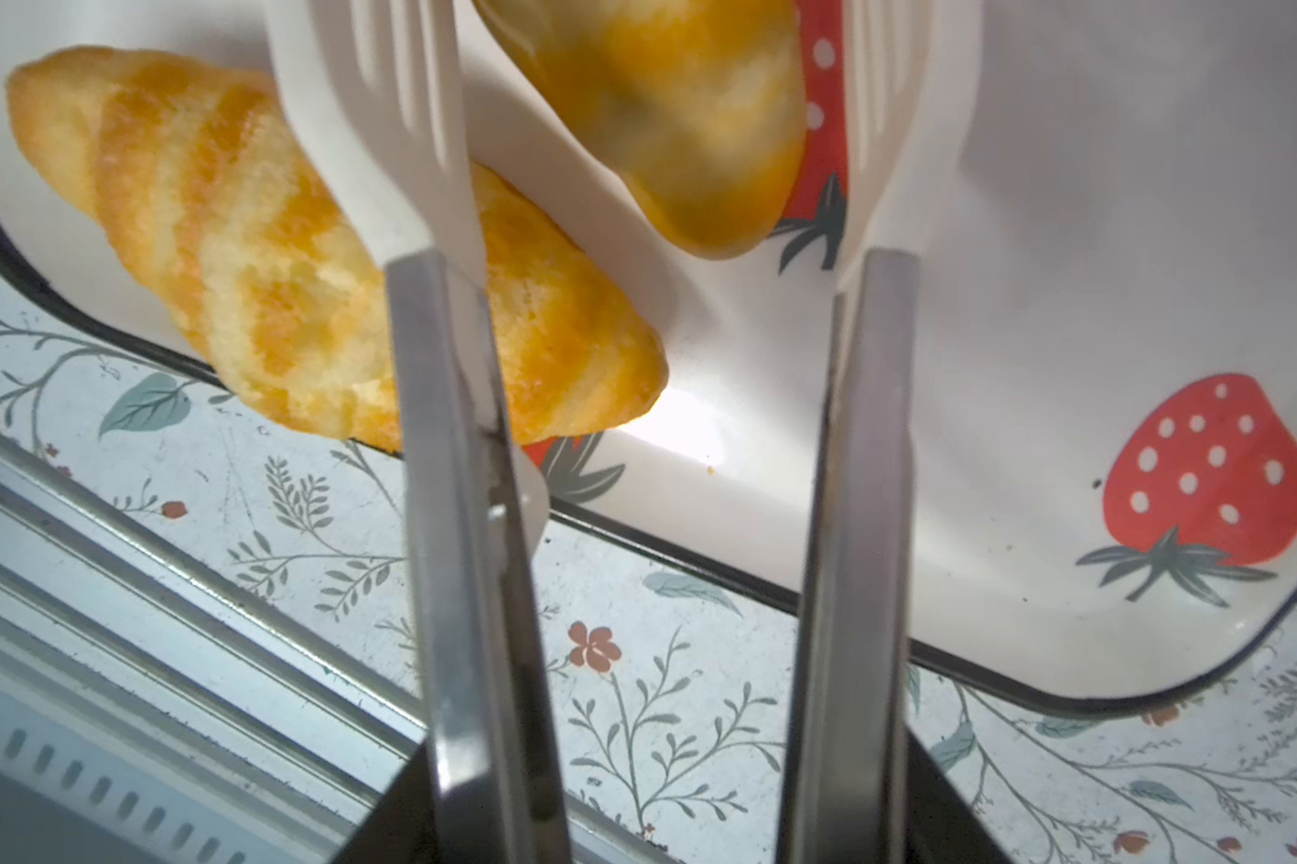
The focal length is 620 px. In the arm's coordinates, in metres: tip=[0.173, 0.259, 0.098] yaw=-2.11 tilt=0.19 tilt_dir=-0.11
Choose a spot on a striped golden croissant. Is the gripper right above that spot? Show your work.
Striped golden croissant: pixel (156, 136)
Going straight down, the gripper lands at: (688, 451)
Offset right in the image: about -0.097 m
Offset up in the image: about 0.078 m
Image right, in the arm's axes = (cos(yaw), sin(yaw)) = (cos(-2.11), sin(-2.11)) = (-0.513, -0.858)
Image up, in the arm's axes = (-sin(yaw), cos(yaw)) = (0.858, -0.513)
Move = offset right * image right + offset up * image up = -0.097 * (-0.513, -0.858) + 0.078 * (0.858, -0.513) = (0.117, 0.043) m
New position = tip + move = (0.173, 0.259) + (0.117, 0.043) = (0.290, 0.302) m
Distance to move = sqrt(0.117^2 + 0.043^2) = 0.125 m
Lined up (within 0.02 m)? 0.125 >= 0.02, so no
